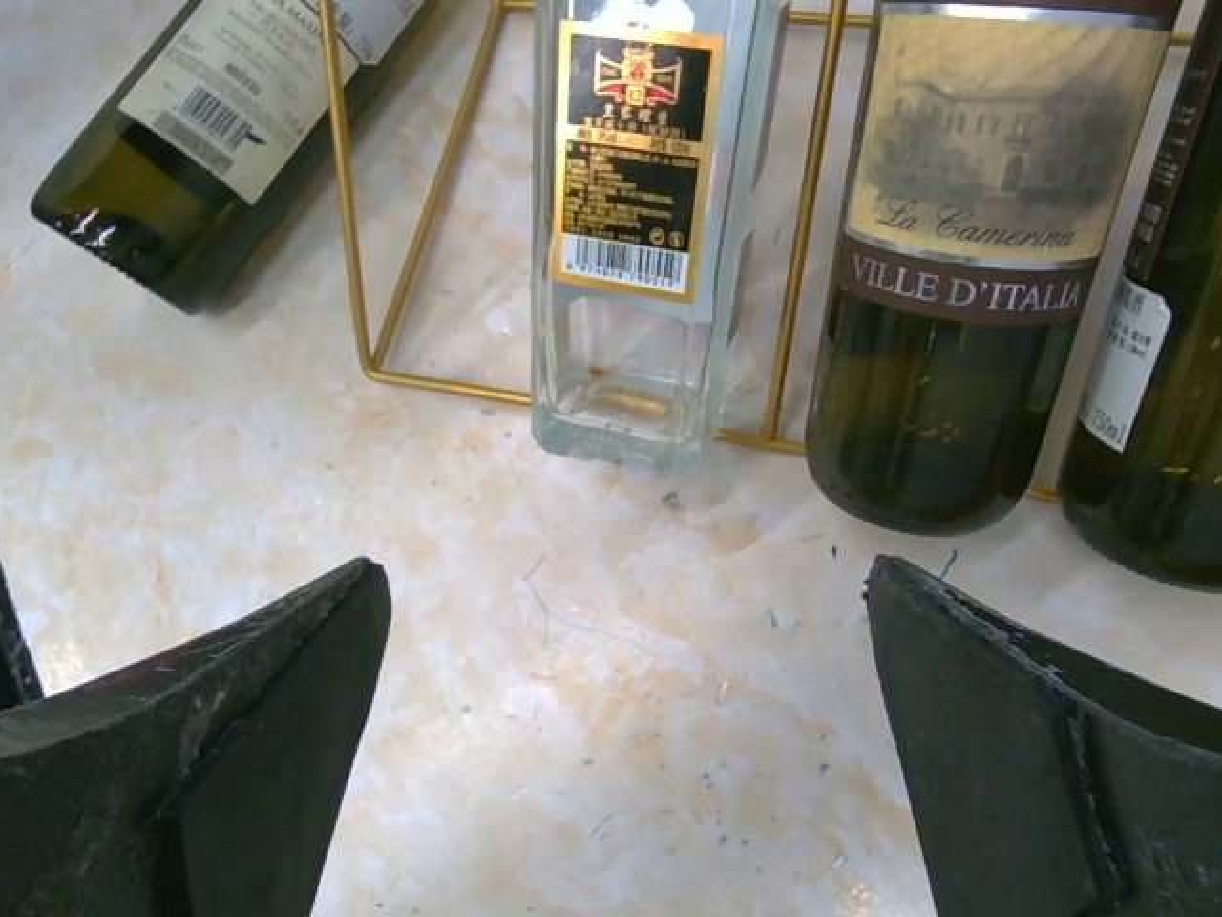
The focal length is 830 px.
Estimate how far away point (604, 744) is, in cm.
30.1
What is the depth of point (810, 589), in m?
0.305
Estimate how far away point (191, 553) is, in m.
0.347
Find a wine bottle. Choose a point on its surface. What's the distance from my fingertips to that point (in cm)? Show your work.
Where the fingertips would meet: pixel (627, 578), depth ≈ 14.9 cm
Wine bottle: pixel (657, 71), depth ≈ 21.9 cm
Ahead = object depth − fingertip depth = 21.9 − 14.9 = 7.0 cm
Right of the fingertips ≈ 0.6 cm
Down from the fingertips ≈ -12.5 cm
Distance = √(ahead² + right² + down²) = √(7.0² + 0.6² + (-12.5)²) = 14.3 cm
